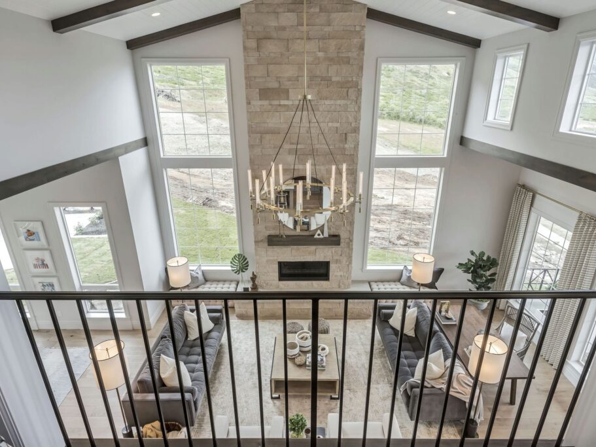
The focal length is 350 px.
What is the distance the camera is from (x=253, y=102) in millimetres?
5187

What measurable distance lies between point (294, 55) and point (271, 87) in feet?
1.76

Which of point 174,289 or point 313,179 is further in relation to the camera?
point 174,289

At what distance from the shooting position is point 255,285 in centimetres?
612

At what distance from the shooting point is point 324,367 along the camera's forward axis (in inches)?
172

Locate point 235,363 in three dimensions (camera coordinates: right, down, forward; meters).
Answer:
(-0.90, 2.03, 5.11)

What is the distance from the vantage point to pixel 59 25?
3.54m

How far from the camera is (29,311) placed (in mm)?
5656

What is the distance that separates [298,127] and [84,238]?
3.65 m

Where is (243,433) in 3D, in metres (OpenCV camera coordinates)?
(-0.53, 2.04, 3.44)

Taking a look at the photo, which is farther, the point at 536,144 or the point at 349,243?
the point at 349,243

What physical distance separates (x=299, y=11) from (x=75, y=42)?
2.79 m

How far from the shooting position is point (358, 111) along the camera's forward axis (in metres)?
5.23

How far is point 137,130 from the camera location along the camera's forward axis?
18.1ft

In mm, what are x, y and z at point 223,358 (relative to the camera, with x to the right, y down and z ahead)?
(-1082, 1960, 5143)

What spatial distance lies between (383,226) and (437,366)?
9.77ft

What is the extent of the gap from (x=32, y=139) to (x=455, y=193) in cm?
595

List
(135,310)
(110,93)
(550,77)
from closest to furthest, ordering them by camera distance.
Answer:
(550,77) → (110,93) → (135,310)

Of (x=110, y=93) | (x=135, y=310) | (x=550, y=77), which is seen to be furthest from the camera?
(x=135, y=310)

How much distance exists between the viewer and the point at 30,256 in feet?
17.6

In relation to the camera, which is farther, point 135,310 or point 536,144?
point 135,310

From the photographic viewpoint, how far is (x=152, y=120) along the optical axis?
5.76m

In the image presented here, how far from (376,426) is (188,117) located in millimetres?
5198
